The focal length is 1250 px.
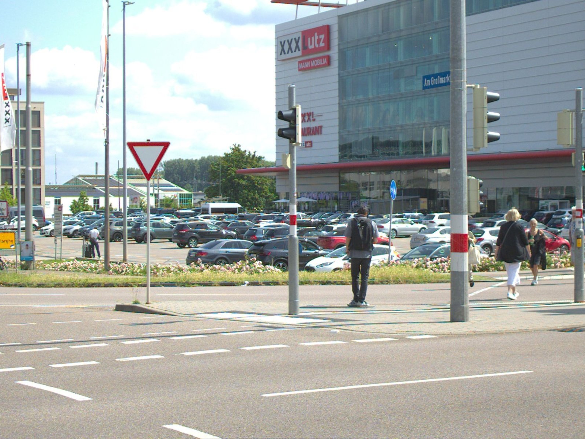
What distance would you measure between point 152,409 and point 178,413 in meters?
0.34

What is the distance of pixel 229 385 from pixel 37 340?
615 cm

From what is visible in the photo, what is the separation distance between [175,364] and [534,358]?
3.61 m

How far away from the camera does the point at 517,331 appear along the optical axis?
50.5ft

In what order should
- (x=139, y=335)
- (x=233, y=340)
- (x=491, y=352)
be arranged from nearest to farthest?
(x=491, y=352), (x=233, y=340), (x=139, y=335)

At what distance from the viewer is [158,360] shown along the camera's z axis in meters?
13.3

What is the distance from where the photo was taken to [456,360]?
1256 cm

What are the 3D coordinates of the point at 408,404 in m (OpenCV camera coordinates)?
(0.89, 1.40, 9.57)

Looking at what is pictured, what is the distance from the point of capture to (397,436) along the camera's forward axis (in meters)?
8.27

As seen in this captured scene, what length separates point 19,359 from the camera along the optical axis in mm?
13951

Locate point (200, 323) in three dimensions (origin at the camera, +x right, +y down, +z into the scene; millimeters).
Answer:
(-1345, 1512, 18360)

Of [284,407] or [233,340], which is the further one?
[233,340]

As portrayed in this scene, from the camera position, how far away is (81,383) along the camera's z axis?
37.5 ft

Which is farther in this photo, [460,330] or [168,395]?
[460,330]

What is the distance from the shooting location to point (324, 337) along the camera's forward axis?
15044 millimetres

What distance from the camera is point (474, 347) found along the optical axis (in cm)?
1376

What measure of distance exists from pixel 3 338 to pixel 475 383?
810cm

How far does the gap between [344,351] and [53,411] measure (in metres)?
4.44

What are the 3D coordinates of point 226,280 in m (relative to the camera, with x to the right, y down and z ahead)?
(-1.84, 1.69, 34.80)

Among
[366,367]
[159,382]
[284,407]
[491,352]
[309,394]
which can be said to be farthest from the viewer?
[491,352]

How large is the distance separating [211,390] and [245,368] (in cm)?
147

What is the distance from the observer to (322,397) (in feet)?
33.1

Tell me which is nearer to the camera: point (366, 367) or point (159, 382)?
point (159, 382)
